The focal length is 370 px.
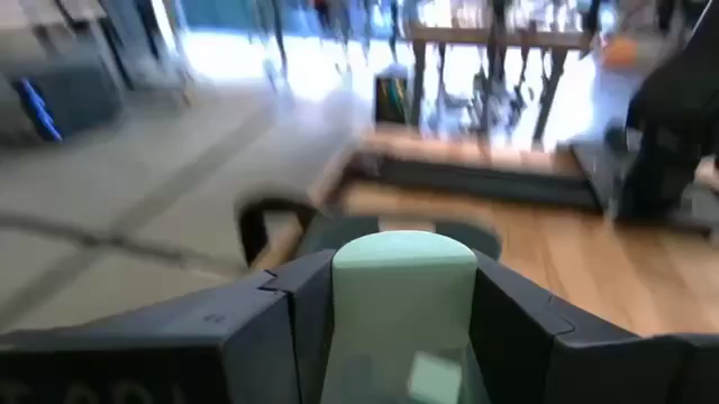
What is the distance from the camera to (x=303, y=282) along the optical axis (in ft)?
0.25

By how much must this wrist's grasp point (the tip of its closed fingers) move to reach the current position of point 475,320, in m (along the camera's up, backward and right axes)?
(-0.010, 0.019, 0.018)

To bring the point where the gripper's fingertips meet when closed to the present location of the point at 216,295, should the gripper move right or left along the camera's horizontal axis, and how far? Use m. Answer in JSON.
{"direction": "left", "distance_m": 0.036}

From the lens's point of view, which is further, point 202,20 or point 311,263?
point 202,20

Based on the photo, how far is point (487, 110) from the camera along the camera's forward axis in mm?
2489

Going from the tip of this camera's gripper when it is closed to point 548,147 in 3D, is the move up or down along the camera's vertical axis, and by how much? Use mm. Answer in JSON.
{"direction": "up", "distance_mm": 113}

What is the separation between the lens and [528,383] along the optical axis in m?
0.07

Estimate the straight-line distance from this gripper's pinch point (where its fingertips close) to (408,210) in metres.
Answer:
0.34

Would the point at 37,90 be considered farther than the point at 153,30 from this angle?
No

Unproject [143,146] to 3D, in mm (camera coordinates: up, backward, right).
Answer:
(445, -2703, -1644)

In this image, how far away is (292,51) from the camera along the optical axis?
174.29 inches

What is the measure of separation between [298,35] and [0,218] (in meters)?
3.36

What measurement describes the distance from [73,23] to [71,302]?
2610mm

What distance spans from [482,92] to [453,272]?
279.9 centimetres

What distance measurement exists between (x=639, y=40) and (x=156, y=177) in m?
2.63

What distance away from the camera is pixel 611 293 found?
1.086 feet

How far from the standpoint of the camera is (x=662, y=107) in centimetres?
35.9

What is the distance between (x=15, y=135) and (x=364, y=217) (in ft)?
11.46

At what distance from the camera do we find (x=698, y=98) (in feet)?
1.10

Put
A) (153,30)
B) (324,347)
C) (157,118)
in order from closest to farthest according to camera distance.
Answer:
1. (324,347)
2. (157,118)
3. (153,30)

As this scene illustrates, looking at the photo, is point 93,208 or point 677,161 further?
point 93,208

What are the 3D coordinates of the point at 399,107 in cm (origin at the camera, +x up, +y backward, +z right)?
(66.9, -246.6, 24.6)

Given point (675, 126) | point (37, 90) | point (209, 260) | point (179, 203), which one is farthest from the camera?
point (37, 90)

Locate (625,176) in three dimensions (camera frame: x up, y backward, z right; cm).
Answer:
(3.6, -44.6, 32.4)

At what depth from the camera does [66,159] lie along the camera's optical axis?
2.54 meters

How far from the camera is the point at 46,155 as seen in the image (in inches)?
102.78

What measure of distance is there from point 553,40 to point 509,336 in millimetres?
1667
